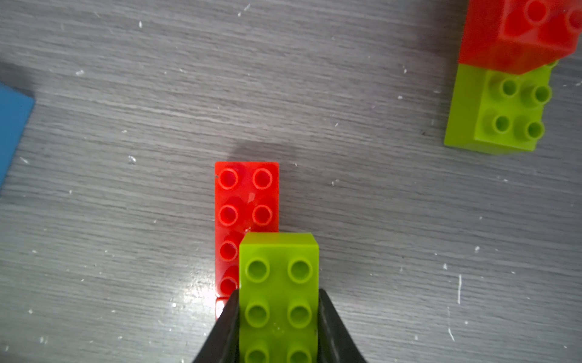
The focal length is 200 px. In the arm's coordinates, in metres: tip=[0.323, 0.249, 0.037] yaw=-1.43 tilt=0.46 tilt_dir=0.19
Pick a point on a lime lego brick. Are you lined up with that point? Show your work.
Lime lego brick: at (279, 257)
Spot straight below the gripper: (281, 298)
Error right in the picture ≈ 0.000 m
Error up in the picture ≈ 0.025 m
Picture right, in the arm's axes = (cos(yaw), sin(yaw)) = (cos(-1.43), sin(-1.43)) = (0.140, -0.990)
Picture up, in the arm's axes = (-sin(yaw), cos(yaw)) = (0.990, 0.140)
Move = error right × picture right + error up × picture up = 0.000 × (0.140, -0.990) + 0.025 × (0.990, 0.140) = (0.025, 0.004) m
Target = tip + move = (0.323, 0.249) + (0.025, 0.004) = (0.348, 0.253) m
Length of the move = √(0.025² + 0.004²) = 0.025 m
Lined up (within 0.02 m)? 0.025 ≥ 0.02, so no
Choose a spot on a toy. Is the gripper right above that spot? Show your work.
Toy: at (245, 182)
Spot straight below the gripper: (281, 298)
Error right in the picture ≈ -0.018 m
Error up in the picture ≈ 0.051 m
Picture right, in the arm's axes = (cos(yaw), sin(yaw)) = (cos(-1.43), sin(-1.43)) = (0.140, -0.990)
Picture up, in the arm's axes = (-sin(yaw), cos(yaw)) = (0.990, 0.140)
Move = error right × picture right + error up × picture up = -0.018 × (0.140, -0.990) + 0.051 × (0.990, 0.140) = (0.048, 0.025) m
Target = tip + move = (0.323, 0.249) + (0.048, 0.025) = (0.371, 0.274) m
Length of the move = √(0.048² + 0.025²) = 0.054 m
Lined up (within 0.02 m)? 0.054 ≥ 0.02, so no
